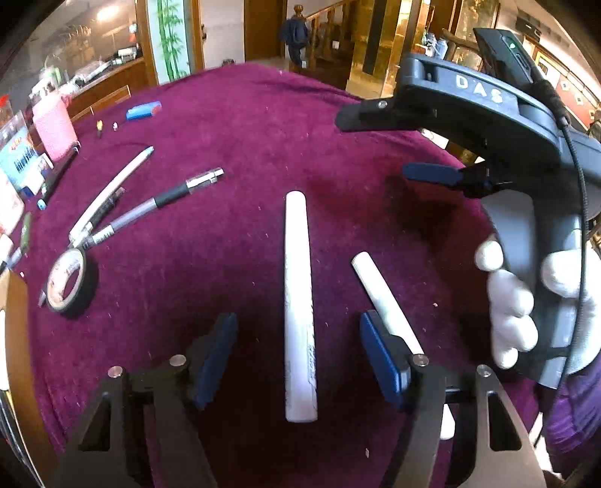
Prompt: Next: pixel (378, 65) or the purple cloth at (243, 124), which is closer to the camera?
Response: The purple cloth at (243, 124)

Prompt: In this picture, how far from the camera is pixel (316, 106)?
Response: 29.0 cm

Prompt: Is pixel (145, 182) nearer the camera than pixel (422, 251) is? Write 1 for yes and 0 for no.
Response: 0

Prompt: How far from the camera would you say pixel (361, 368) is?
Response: 11.1 cm

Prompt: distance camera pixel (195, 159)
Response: 20.5 cm

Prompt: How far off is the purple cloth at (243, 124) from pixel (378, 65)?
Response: 195.2 cm

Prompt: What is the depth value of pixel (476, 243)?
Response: 16.3 cm

